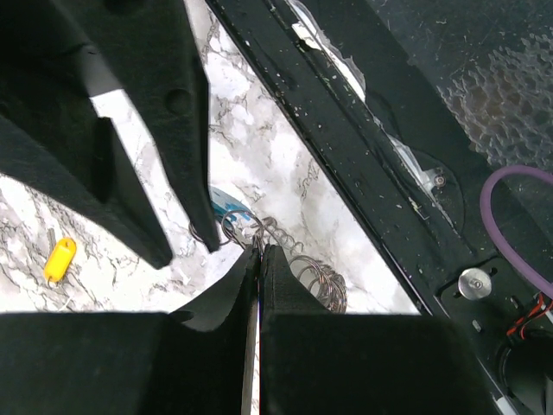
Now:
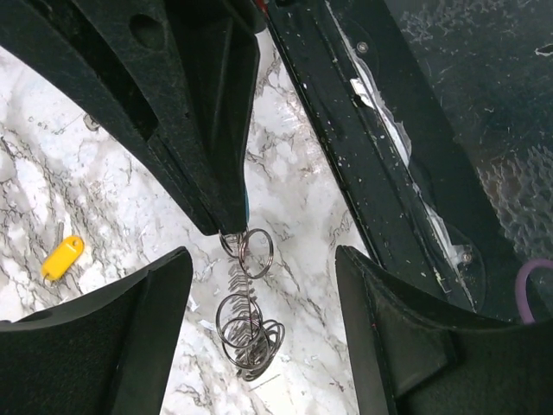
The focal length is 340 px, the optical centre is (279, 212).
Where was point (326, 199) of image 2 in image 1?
[289, 152]
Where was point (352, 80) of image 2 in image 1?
[293, 26]
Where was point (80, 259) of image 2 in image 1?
[76, 258]
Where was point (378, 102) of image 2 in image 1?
[324, 42]
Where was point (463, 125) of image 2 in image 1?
[416, 45]
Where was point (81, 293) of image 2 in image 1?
[85, 288]
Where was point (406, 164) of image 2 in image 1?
[363, 99]
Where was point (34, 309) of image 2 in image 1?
[48, 310]
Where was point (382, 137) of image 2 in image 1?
[334, 77]
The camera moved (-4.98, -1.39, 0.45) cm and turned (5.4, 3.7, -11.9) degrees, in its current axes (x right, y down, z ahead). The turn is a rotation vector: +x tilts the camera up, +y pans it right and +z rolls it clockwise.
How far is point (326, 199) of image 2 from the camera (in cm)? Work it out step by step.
Same point in image 1: (289, 152)
Lens distortion: small
Without the rotation = (289, 152) rotated by (-5.4, -3.7, 11.9) degrees = (276, 185)
Parallax in x = 276 - 326 = -50 px
Pixels from centre = 276 - 279 = -3 px
Depth = (focal length * move right - pixels from centre * move ahead) / parallax = (340 * (-4.98) - (-3) * 0.45) / (-50) = (-1693.2 - (-1.35)) / (-50) = -1691.85 / (-50) = 33.8 cm
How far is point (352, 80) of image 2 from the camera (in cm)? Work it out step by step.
Same point in image 1: (293, 26)
Lens distortion: small
Without the rotation = (293, 26) rotated by (-5.4, -3.7, 11.9) degrees = (304, 70)
Parallax in x = 304 - 352 = -48 px
Pixels from centre = 304 - 279 = 25 px
Depth = (focal length * move right - pixels from centre * move ahead) / parallax = (340 * (-4.98) - 25 * 0.45) / (-48) = (-1693.2 - 11.25) / (-48) = -1704.45 / (-48) = 35.5 cm
